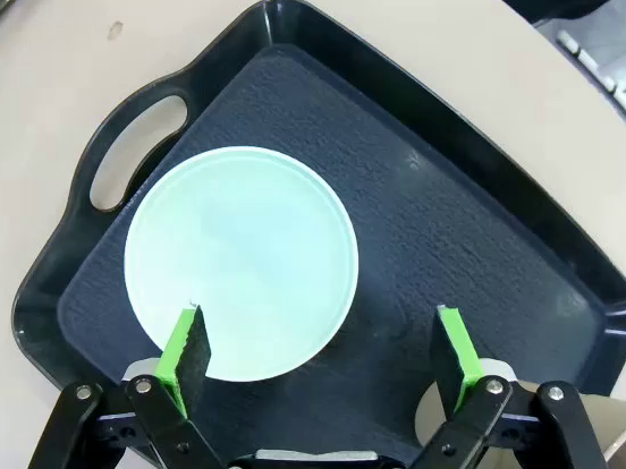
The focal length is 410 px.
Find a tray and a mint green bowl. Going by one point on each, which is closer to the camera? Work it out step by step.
Tray: pixel (457, 228), depth ≈ 26.4 cm
Mint green bowl: pixel (243, 236), depth ≈ 20.0 cm
Comparison: 20.0 < 26.4
Answer: mint green bowl
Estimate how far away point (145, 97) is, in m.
0.219
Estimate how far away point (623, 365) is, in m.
0.245
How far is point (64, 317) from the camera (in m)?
0.219
